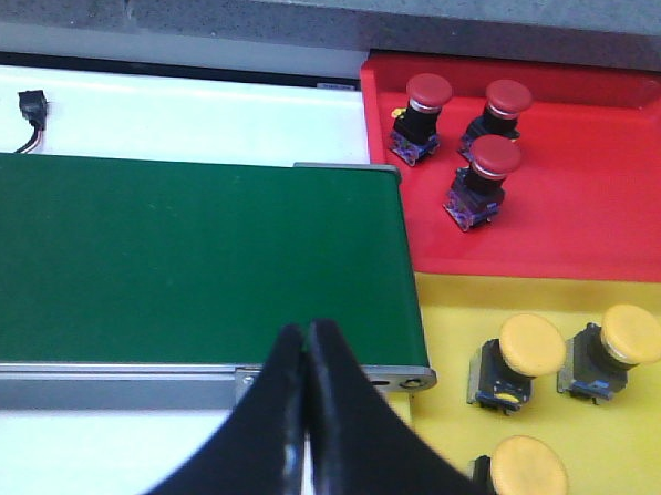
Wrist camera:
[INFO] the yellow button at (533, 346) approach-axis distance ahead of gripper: 168 mm.
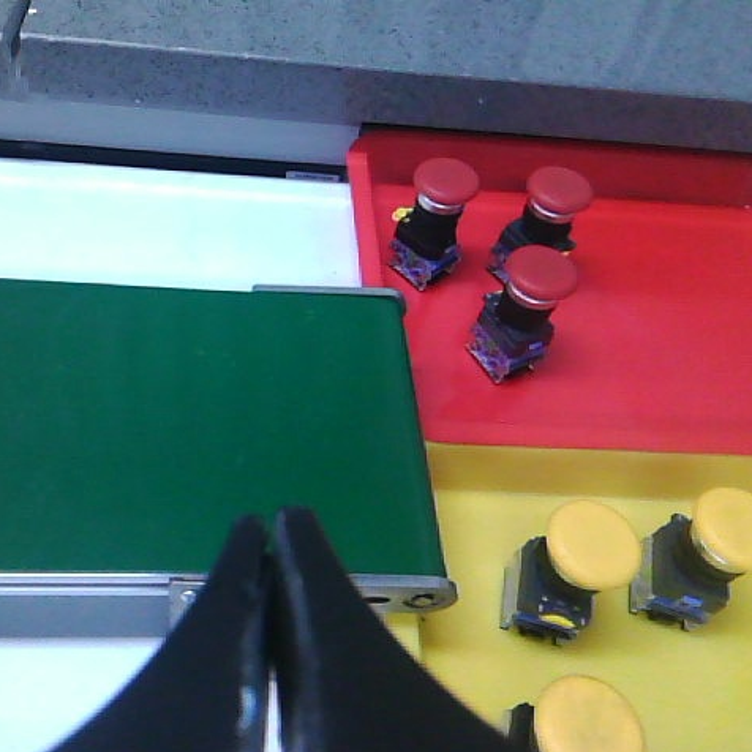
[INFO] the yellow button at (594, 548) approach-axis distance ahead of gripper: 167 mm.
